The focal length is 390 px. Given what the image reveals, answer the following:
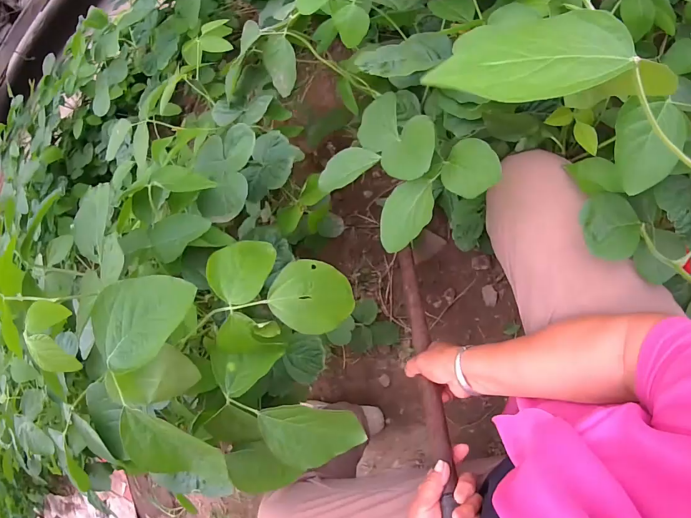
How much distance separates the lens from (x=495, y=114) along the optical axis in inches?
13.70

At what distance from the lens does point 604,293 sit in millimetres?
315

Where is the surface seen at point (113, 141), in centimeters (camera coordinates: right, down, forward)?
(-42.4, -21.2, 57.6)

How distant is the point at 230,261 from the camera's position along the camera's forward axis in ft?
1.075

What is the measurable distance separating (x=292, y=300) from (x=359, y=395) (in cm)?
60.3

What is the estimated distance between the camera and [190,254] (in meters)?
0.475

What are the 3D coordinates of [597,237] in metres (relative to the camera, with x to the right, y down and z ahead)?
(0.222, -0.024, 0.290)

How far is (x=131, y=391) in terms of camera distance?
0.280 m

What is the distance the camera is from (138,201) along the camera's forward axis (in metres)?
0.452

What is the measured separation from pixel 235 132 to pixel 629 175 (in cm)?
47.3

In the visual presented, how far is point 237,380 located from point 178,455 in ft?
0.292

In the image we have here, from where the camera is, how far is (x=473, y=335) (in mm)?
732

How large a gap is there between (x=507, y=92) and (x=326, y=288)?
9.10 inches

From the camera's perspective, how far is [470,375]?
0.381 m

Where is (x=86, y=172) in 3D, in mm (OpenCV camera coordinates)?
(-840, -286, 1001)

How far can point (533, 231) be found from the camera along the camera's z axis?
0.358m
